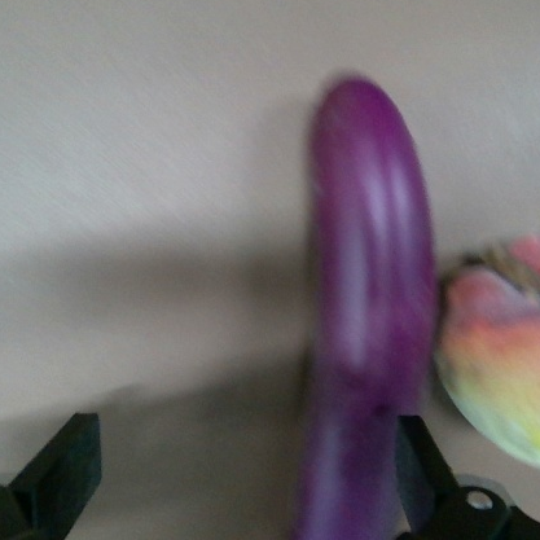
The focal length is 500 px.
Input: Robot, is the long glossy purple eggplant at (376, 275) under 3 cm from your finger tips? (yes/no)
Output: no
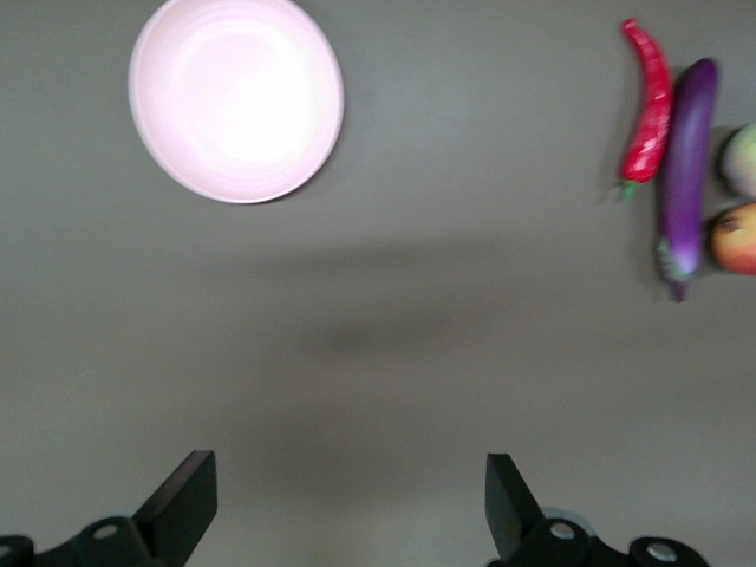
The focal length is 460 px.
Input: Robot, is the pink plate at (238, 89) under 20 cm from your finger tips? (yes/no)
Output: no
